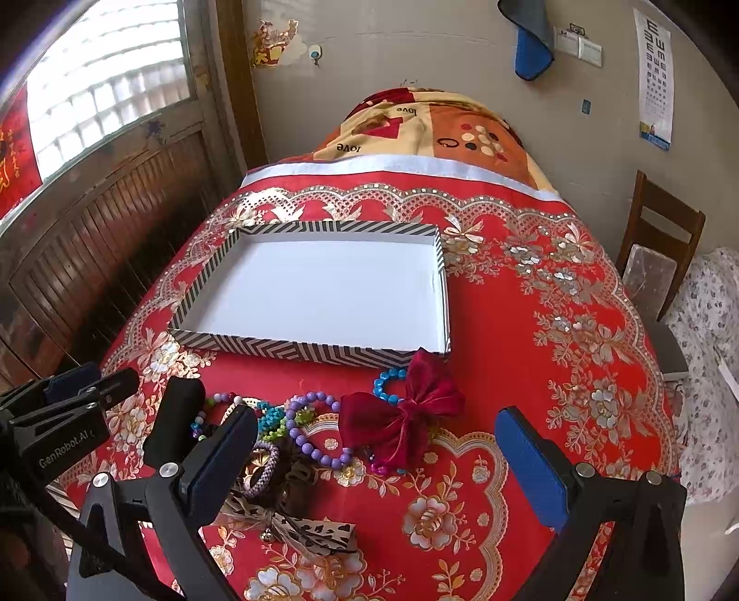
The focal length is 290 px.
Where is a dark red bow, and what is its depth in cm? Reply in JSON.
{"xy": [402, 418], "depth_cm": 22.2}
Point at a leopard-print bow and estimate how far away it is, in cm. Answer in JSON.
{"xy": [300, 527], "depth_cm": 17.2}
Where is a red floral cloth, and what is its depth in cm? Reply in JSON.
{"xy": [554, 323], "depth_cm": 31.2}
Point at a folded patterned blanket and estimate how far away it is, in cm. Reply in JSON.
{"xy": [425, 124], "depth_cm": 55.6}
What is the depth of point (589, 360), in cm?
27.3
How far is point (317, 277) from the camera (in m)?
0.375
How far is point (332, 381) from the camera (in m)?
0.279
